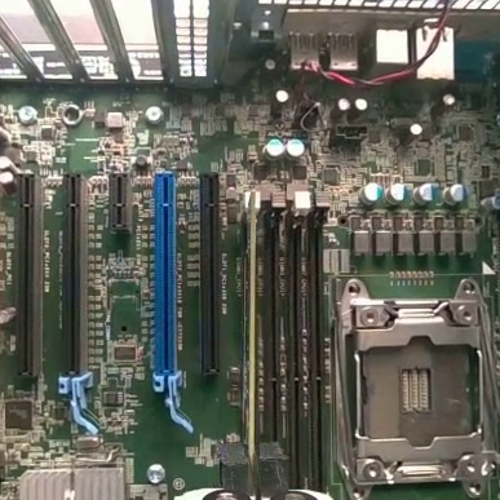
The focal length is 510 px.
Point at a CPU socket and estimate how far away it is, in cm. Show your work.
Location: (416, 388)
Endpoints: (414, 300), (418, 482)
Span in pixels = √((418 - 414)² + (482 - 300)²) = 182 px
True span ≈ 8.4 cm
Distance from the camera = focal length × true span / span in pixels = 510 × 8.4 / 182 = 23.5 cm
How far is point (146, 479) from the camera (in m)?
0.23
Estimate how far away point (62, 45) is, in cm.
20.0
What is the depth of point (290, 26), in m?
0.22
